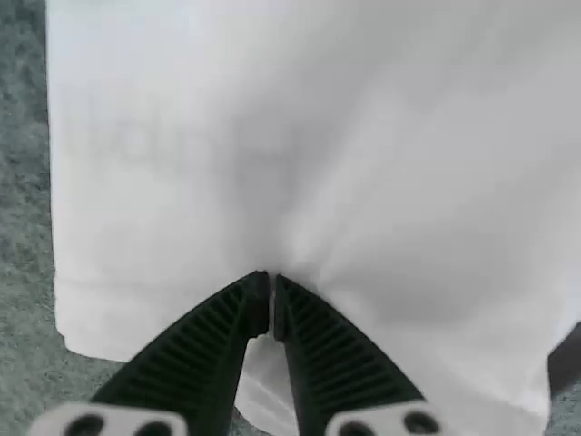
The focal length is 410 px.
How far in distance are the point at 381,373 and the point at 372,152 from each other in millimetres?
64

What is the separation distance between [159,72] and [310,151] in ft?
0.173

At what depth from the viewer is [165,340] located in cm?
9.6

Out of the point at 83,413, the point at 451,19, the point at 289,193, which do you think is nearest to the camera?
the point at 83,413

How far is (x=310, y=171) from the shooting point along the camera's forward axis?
0.129 m

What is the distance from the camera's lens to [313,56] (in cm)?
11.9

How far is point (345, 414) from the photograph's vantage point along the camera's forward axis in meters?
0.074

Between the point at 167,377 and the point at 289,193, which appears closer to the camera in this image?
the point at 167,377

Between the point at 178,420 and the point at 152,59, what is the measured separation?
0.338 ft

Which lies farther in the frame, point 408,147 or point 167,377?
point 408,147

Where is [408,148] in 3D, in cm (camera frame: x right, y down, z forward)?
(3.2, -2.1, 12.3)

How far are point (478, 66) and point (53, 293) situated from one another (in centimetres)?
19.7

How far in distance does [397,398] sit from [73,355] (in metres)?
0.186

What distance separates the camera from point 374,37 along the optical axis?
11.6 cm

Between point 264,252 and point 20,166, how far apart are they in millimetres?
108

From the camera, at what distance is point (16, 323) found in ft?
0.655

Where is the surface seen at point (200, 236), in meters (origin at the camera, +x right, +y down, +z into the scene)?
(-0.034, 0.006, 0.141)

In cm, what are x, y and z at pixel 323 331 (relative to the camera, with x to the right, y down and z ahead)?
(0.6, 2.9, 10.4)

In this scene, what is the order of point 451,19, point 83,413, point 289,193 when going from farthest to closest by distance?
1. point 289,193
2. point 451,19
3. point 83,413

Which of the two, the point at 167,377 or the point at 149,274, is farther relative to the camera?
the point at 149,274

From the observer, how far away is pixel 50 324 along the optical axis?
19.9 cm

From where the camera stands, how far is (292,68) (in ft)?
0.394

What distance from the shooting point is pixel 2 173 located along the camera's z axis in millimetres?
166
